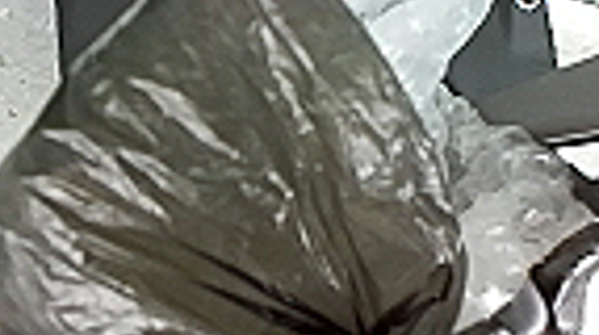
**Guess how far the spot at column 35, row 52 is from the lens.
A) 13 inches
B) 42 inches
C) 7 inches
D) 23 inches**
D) 23 inches

**Guess how far the spot at column 18, row 56 is from the lens.
A) 16 inches
B) 7 inches
C) 10 inches
D) 23 inches**
D) 23 inches

**Guess how far the spot at column 517, row 10 is from the lens.
A) 85 inches
B) 42 inches
C) 20 inches**
C) 20 inches

**Guess how far the spot at column 6, row 10 is from the lens.
A) 15 inches
B) 56 inches
C) 36 inches
D) 23 inches**
D) 23 inches

**Guess how far the spot at column 10, row 23 is from the lens.
A) 23 inches
B) 42 inches**
A) 23 inches

**Guess how far the spot at column 555, row 291 is from the lens.
A) 5 inches
B) 9 inches
C) 3 inches
D) 16 inches**
A) 5 inches

**depth of the spot at column 14, row 94
A) 12 inches
B) 23 inches**
B) 23 inches

